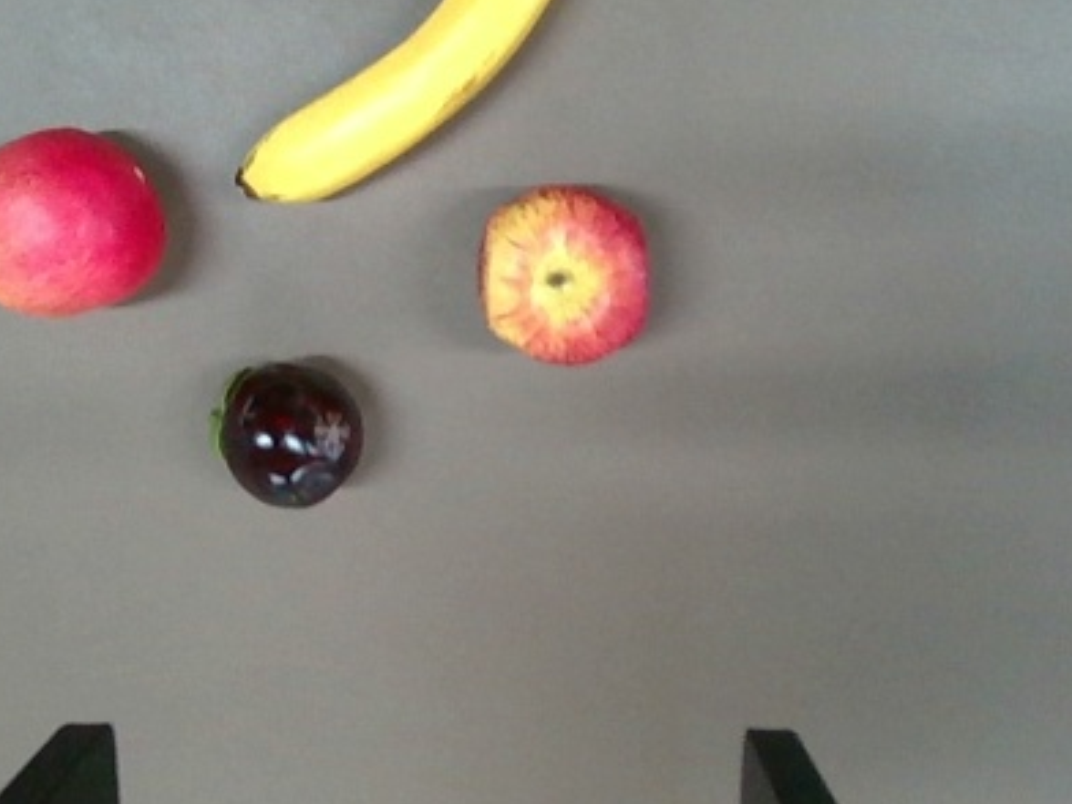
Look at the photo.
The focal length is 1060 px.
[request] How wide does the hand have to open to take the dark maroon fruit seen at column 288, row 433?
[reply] My estimate is 6.1 cm.
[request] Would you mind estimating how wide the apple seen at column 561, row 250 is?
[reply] Around 6.3 cm across.
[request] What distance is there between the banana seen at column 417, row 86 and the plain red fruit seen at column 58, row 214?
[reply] Looks like 14.4 cm.
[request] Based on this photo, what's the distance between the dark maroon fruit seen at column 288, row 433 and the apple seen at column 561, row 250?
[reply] Around 13.4 cm.
